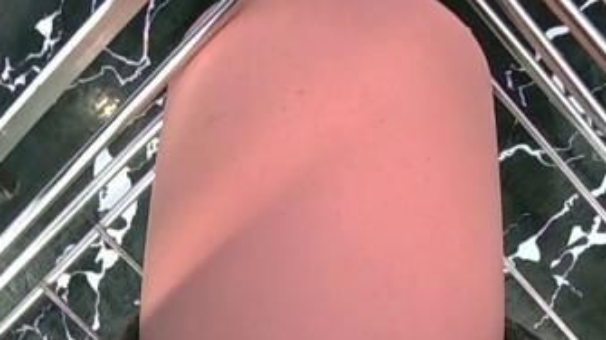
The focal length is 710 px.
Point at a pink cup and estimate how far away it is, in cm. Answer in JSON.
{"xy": [321, 286], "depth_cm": 10.5}
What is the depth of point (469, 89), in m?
0.132
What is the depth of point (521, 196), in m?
0.227
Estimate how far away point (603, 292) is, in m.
0.234
